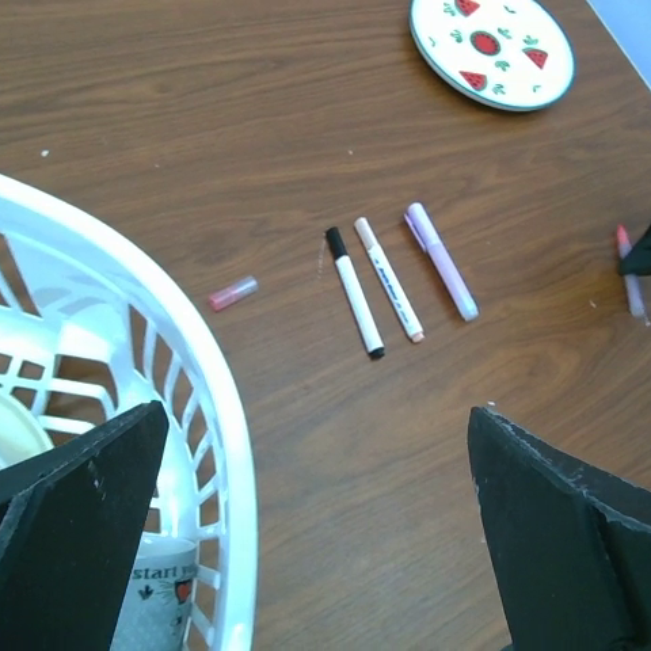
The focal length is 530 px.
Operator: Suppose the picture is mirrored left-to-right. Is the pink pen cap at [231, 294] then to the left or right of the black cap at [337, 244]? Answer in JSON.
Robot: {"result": "right"}
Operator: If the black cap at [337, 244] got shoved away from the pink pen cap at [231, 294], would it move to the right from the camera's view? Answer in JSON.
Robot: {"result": "yes"}
